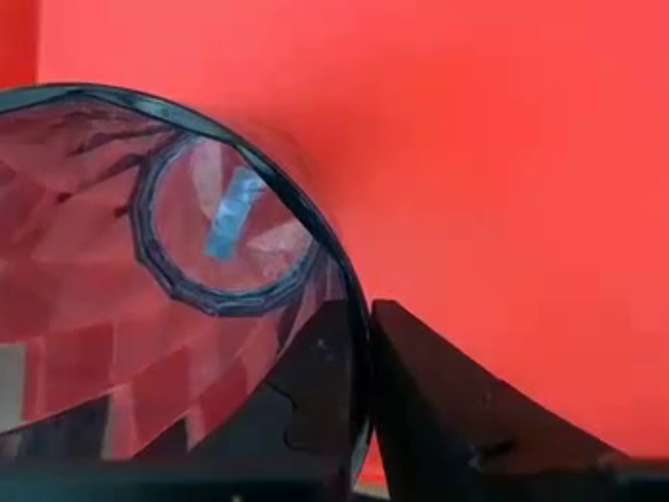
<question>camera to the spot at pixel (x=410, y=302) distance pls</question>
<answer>25.0 cm</answer>
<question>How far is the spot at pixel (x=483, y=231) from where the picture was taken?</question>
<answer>24.0 cm</answer>
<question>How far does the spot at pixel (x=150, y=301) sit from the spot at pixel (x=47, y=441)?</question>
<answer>4.3 cm</answer>
